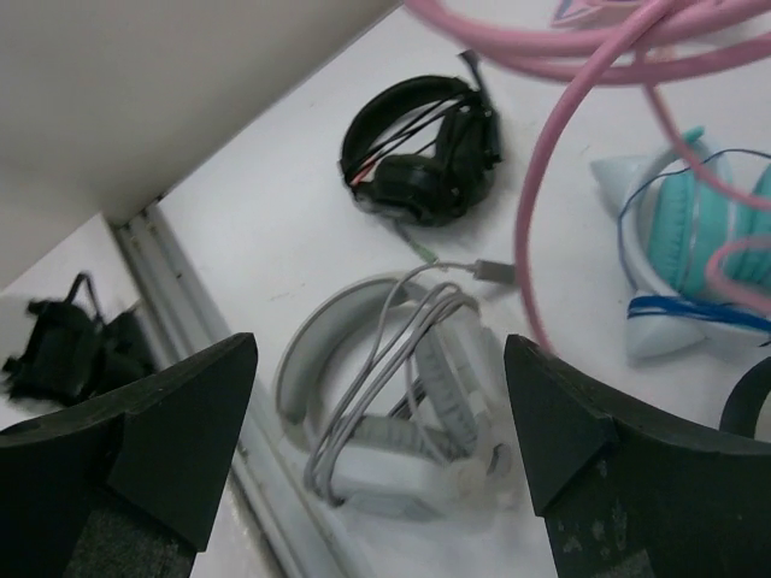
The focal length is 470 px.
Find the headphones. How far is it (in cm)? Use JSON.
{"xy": [416, 189], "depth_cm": 41.1}
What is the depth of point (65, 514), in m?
0.065
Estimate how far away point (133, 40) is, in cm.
54.7
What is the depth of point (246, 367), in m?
0.142
